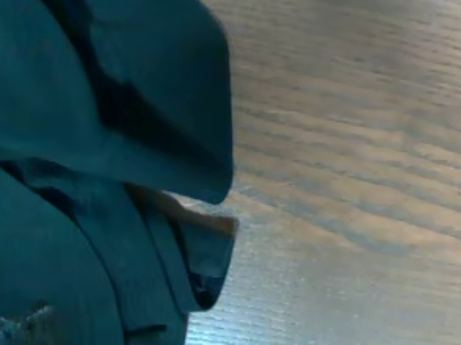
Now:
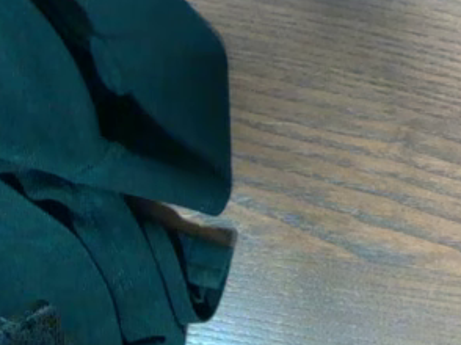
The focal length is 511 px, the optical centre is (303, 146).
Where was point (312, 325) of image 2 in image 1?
[314, 314]
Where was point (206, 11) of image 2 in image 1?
out of view
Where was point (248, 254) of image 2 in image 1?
[250, 243]
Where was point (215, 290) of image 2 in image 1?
[217, 279]
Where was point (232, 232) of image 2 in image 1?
[234, 221]
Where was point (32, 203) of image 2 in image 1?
[31, 191]
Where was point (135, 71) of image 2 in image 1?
[135, 59]
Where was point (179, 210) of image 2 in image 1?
[180, 199]
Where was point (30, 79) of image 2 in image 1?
[29, 66]
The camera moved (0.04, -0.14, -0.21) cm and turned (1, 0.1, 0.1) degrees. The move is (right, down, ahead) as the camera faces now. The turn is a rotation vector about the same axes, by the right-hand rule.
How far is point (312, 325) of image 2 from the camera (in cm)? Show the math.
In image 1: (314, 314)
Lens distortion: small
Corrected for the turn = (314, 314) rotated by (-1, -0.1, -0.1) degrees = (313, 324)
Shift in x = 313 - 312 = 1 px, too small to triangulate
Depth ~ 27.6 cm
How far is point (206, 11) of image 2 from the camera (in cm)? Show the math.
In image 1: out of view, so can't triangulate
Depth ~ 30.4 cm
